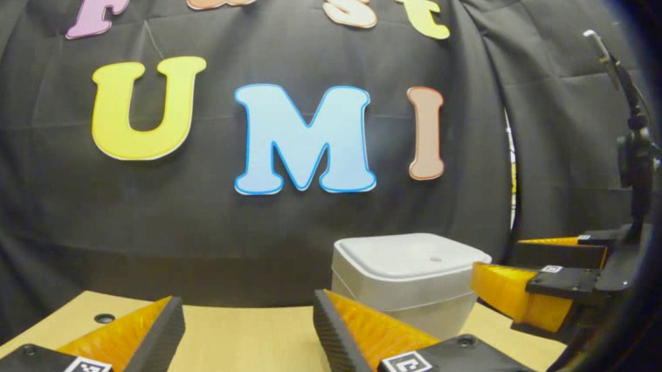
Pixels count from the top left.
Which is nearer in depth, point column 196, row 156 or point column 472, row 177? point column 196, row 156
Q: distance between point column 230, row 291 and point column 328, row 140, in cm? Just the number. 58.4
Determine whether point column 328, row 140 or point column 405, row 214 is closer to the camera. point column 328, row 140
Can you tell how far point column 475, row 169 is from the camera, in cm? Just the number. 109.3
